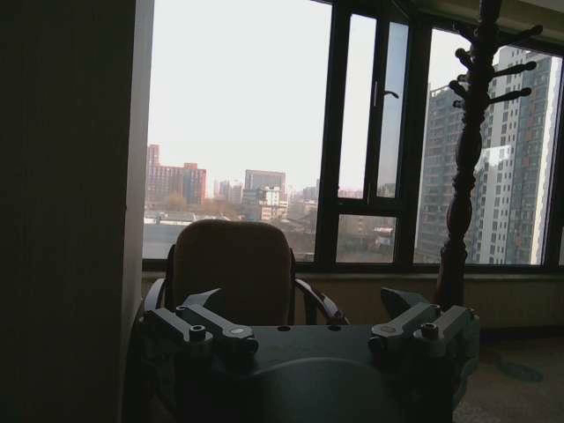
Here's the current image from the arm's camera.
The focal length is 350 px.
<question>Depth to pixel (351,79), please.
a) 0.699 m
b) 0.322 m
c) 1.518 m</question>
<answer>c) 1.518 m</answer>
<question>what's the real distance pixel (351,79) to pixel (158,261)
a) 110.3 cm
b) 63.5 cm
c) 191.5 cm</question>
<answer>a) 110.3 cm</answer>
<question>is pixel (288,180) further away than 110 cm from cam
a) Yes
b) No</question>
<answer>a) Yes</answer>
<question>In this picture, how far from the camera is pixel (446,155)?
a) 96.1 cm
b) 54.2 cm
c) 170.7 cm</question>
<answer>c) 170.7 cm</answer>
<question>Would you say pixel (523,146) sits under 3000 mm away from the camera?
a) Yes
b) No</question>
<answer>a) Yes</answer>
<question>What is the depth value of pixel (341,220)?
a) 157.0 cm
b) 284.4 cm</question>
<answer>a) 157.0 cm</answer>
